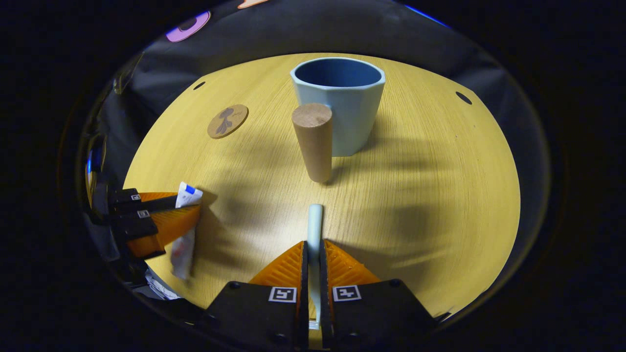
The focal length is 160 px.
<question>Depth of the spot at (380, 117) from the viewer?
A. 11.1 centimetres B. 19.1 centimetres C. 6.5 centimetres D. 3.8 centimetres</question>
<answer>B. 19.1 centimetres</answer>
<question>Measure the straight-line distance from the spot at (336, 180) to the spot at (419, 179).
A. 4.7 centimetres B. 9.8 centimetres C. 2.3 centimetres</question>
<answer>B. 9.8 centimetres</answer>
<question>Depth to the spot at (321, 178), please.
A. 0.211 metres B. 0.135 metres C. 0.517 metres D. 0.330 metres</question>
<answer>B. 0.135 metres</answer>
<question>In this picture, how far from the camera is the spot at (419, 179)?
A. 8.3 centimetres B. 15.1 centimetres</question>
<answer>B. 15.1 centimetres</answer>
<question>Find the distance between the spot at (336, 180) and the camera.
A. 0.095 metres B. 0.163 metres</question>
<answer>B. 0.163 metres</answer>
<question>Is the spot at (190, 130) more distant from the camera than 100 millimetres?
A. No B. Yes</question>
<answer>B. Yes</answer>
